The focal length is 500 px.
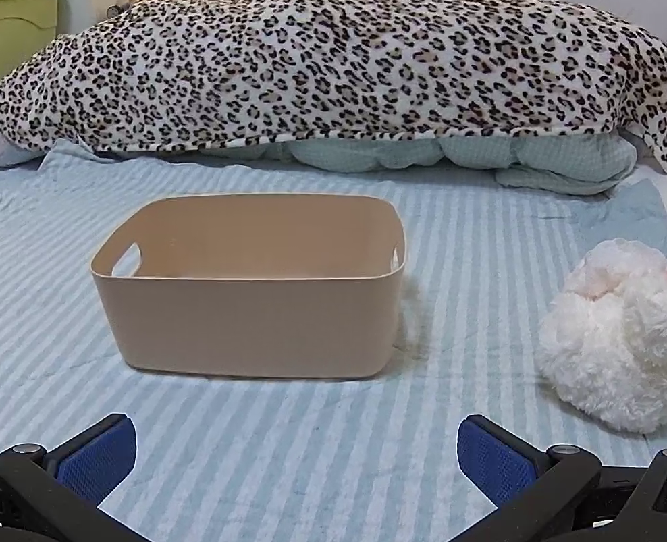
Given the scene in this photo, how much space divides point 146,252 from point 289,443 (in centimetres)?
29.9

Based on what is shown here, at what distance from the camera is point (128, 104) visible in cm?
96.4

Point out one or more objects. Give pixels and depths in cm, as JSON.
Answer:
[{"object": "white plush toy", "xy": [621, 343], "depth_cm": 39.1}, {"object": "leopard-print blanket", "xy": [348, 52], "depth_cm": 83.7}]

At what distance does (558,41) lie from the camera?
0.752 meters

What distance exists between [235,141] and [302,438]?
69.3cm

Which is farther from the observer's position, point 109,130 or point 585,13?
point 109,130

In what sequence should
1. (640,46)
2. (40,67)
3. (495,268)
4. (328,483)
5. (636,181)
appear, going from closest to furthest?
(328,483) < (495,268) < (640,46) < (636,181) < (40,67)

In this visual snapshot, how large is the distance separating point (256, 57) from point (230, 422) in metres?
0.705

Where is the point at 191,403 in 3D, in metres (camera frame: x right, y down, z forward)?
(-0.129, 0.120, 0.436)

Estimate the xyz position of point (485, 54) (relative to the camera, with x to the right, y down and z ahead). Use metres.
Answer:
(0.265, -0.375, 0.789)

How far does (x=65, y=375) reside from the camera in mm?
459

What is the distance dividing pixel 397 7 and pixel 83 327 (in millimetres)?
753

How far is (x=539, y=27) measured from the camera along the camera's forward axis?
2.495 ft

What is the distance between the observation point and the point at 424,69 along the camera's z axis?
2.680 feet

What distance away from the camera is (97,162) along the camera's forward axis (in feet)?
3.329

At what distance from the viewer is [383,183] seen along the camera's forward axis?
35.64 inches

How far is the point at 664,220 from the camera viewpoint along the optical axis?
697 mm

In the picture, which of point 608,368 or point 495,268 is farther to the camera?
point 495,268
